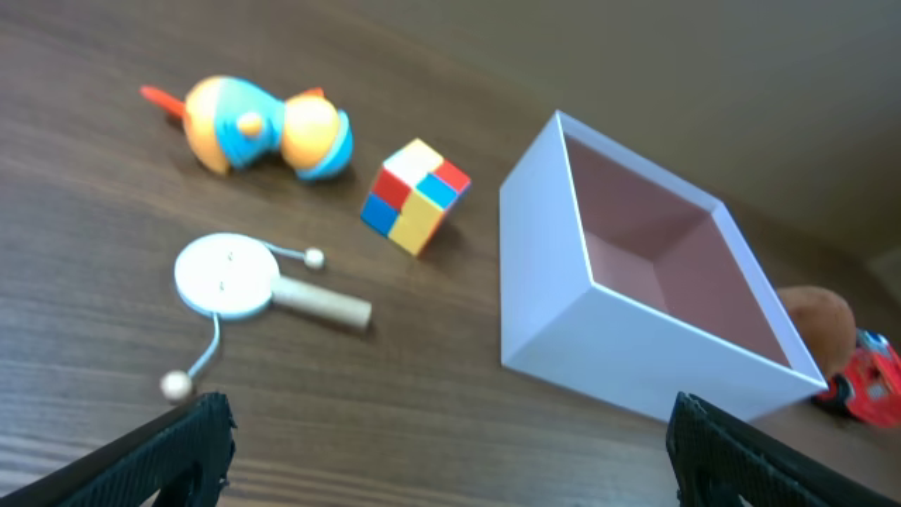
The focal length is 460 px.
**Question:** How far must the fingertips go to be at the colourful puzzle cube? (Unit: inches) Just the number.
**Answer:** 8.6

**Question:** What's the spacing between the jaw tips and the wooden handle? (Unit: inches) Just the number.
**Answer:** 6.8

